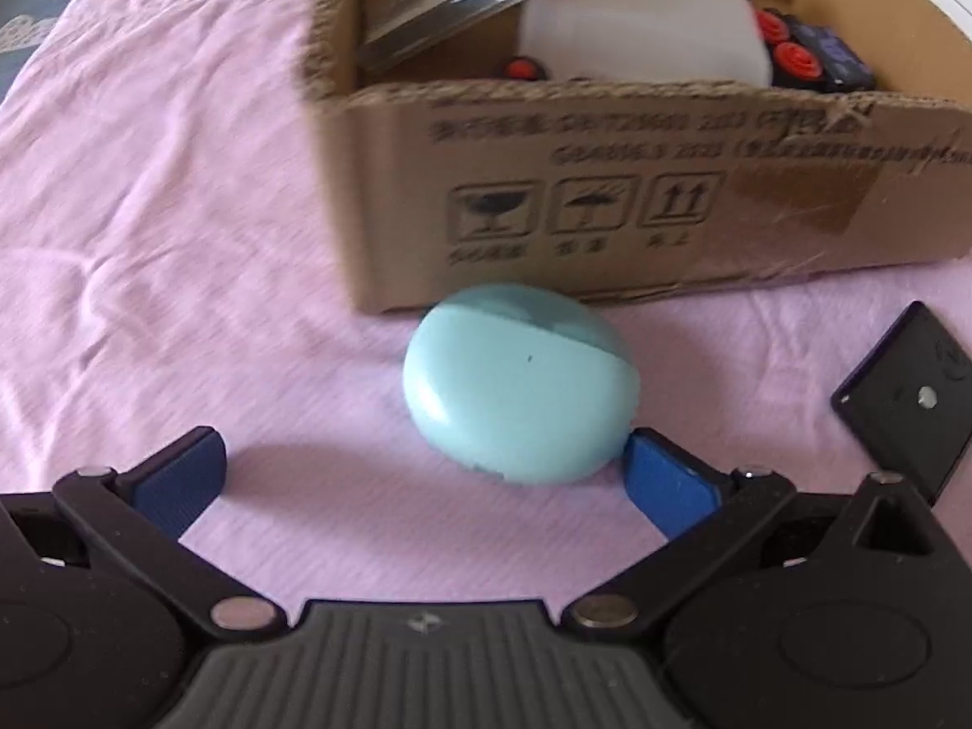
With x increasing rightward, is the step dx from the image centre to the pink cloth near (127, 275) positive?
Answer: No.
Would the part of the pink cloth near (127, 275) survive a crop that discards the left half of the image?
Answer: No.
